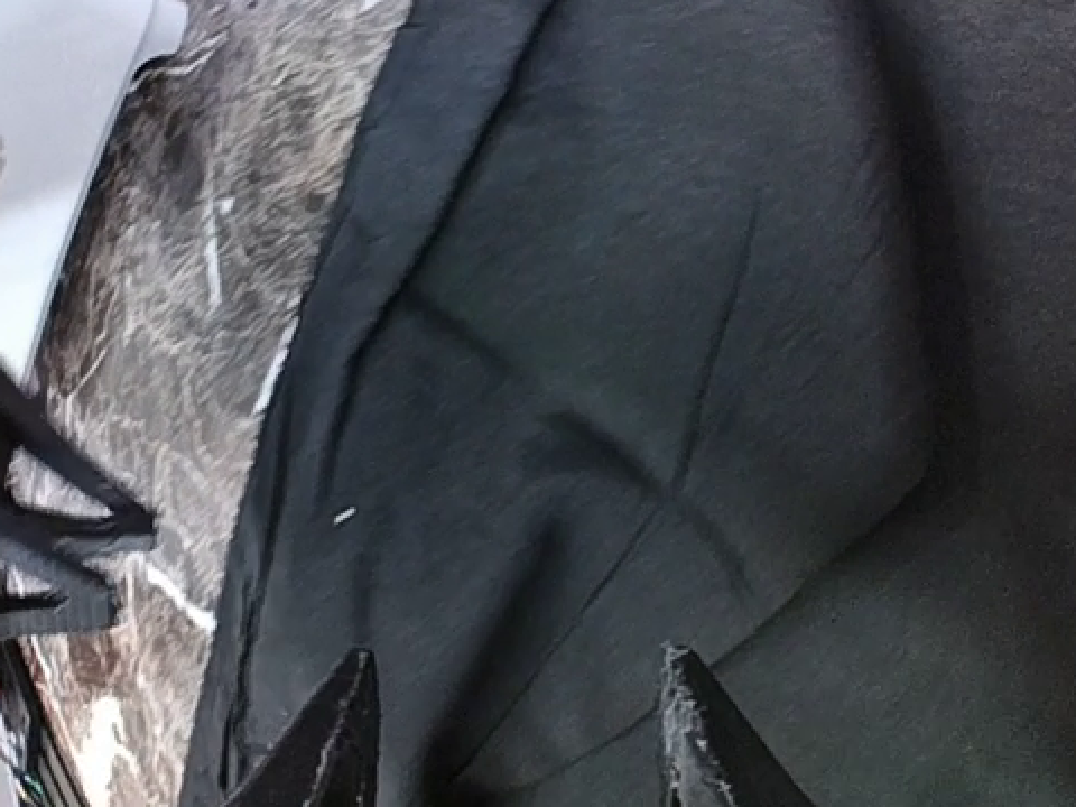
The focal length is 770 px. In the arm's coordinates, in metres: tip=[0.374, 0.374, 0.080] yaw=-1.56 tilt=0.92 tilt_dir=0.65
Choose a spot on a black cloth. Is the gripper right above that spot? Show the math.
Black cloth: pixel (776, 312)
Where the gripper would land: (703, 615)
Offset right in the picture ≈ 0.019 m
Offset up in the picture ≈ 0.058 m
Picture right, in the arm's axes = (cos(yaw), sin(yaw)) = (cos(-1.56), sin(-1.56)) = (0.011, -1.000)
Picture up, in the arm's axes = (-sin(yaw), cos(yaw)) = (1.000, 0.011)
Move = offset right × picture right + offset up × picture up = 0.019 × (0.011, -1.000) + 0.058 × (1.000, 0.011) = (0.058, -0.018) m
Goal = tip + move = (0.374, 0.374) + (0.058, -0.018) = (0.432, 0.356) m
Length of the move = √(0.058² + (-0.018)²) = 0.061 m
Lined up (within 0.02 m)? 0.061 ≥ 0.02, so no
